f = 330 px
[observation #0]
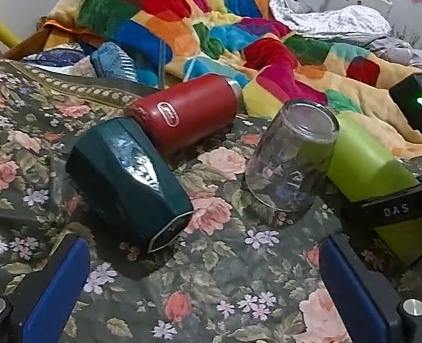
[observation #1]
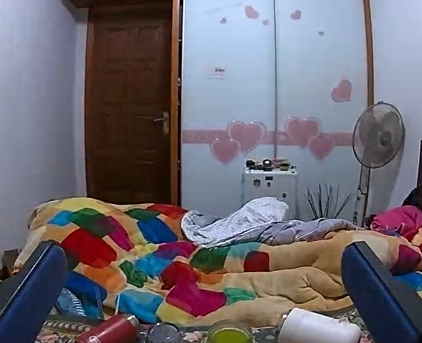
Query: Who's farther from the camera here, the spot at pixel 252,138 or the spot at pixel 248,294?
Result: spot at pixel 252,138
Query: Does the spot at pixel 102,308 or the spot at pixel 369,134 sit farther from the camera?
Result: spot at pixel 369,134
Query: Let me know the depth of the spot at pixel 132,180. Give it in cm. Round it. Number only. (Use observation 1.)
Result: 302
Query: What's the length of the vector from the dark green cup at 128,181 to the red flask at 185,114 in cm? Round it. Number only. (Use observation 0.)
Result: 10
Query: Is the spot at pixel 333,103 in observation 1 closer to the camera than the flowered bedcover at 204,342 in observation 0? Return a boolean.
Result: false
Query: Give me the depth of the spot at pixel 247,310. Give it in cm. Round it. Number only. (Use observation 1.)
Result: 78
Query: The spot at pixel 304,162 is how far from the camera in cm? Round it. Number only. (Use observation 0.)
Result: 26
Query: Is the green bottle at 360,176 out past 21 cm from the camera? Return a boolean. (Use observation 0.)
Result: true
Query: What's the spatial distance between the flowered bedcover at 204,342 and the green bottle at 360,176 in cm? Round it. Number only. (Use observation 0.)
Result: 20
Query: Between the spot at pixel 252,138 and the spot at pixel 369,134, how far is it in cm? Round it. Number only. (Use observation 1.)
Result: 86
